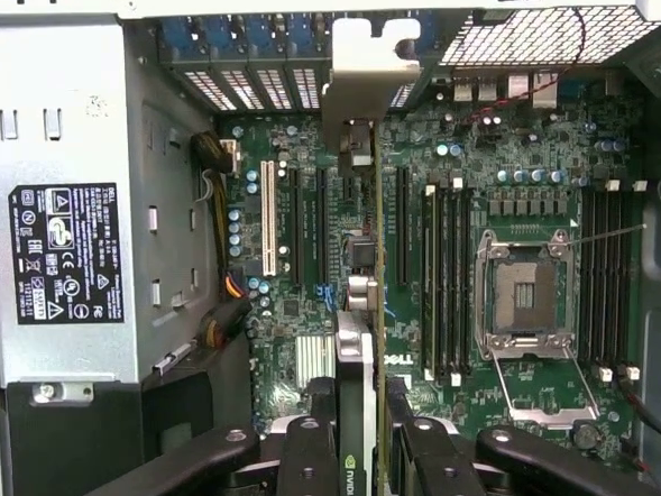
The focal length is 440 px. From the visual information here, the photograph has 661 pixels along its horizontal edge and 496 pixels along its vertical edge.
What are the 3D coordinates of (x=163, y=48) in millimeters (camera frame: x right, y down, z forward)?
(-89, -106, 236)

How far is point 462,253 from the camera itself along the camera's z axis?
346mm

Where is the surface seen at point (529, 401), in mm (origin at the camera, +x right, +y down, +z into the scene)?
(161, 124, 352)

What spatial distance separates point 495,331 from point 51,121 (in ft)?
1.056

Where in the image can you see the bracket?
[363,71]

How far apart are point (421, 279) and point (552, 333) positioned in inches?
4.44

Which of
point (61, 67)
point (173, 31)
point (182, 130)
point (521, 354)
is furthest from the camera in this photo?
point (521, 354)

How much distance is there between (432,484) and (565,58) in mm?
305

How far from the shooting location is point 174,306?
25.7cm

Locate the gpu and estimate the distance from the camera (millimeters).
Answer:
(357, 407), 129 millimeters

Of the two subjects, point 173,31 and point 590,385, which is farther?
point 590,385

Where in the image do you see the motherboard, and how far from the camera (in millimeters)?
[513,184], 344 millimeters

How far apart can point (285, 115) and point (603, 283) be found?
28.3cm

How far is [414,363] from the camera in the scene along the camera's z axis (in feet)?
1.155

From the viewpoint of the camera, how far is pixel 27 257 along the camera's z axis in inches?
8.06

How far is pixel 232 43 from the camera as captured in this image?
0.233 meters

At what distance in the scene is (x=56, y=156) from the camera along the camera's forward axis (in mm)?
203

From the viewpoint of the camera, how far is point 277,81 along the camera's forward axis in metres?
0.271

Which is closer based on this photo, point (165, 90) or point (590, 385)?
point (165, 90)

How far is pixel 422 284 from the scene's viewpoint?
13.71 inches
